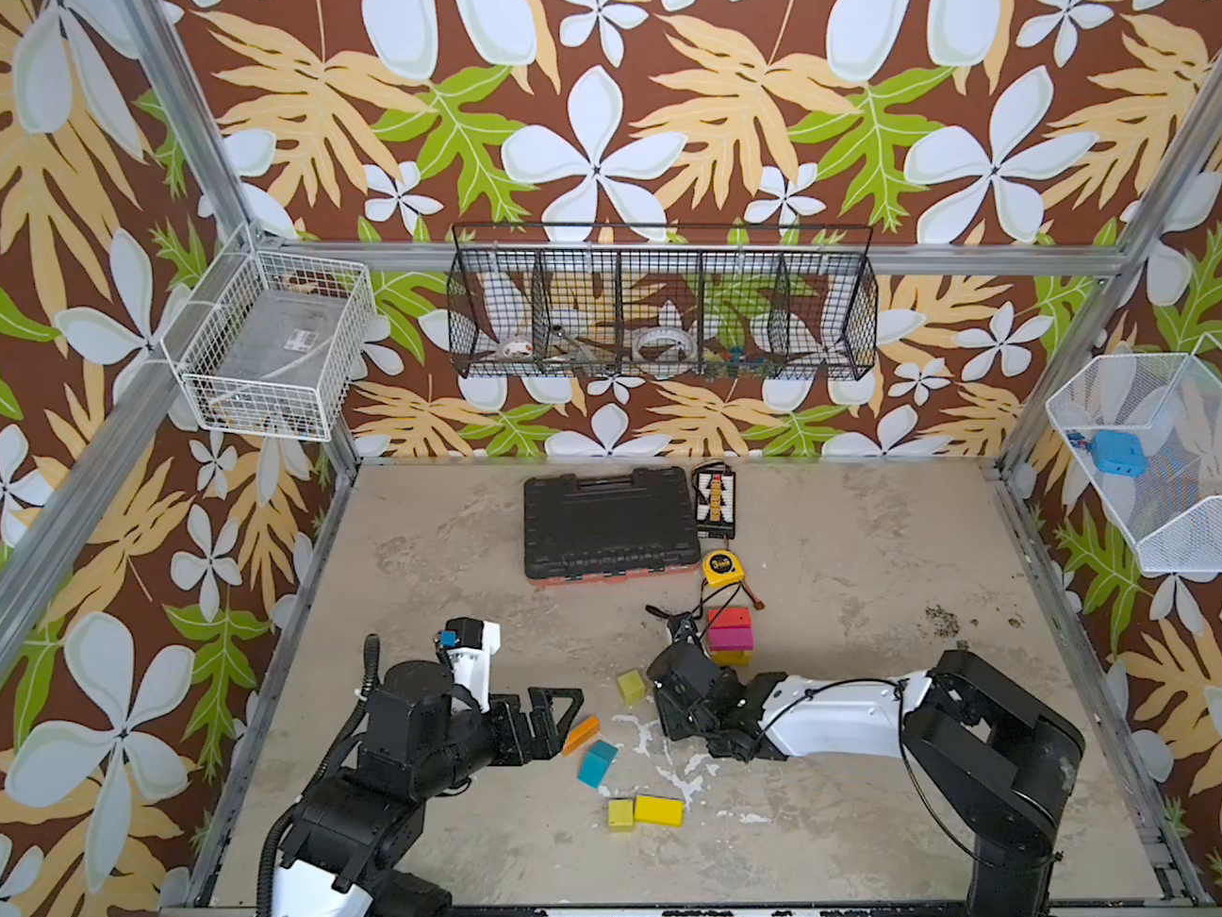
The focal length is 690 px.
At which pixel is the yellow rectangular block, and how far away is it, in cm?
(666, 811), 84.4 cm
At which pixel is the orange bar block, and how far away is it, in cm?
(584, 732), 89.1 cm
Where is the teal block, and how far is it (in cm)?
(598, 759), 87.1 cm
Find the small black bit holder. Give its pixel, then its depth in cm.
(714, 484), 117.7 cm
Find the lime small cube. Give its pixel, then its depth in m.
(623, 812), 0.831 m
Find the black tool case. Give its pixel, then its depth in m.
(639, 525), 1.092 m
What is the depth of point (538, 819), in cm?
85.0
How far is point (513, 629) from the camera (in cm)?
101.8
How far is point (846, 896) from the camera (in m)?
0.799
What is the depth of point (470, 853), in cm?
82.7
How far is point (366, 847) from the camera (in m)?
0.508
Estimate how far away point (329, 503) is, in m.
1.224
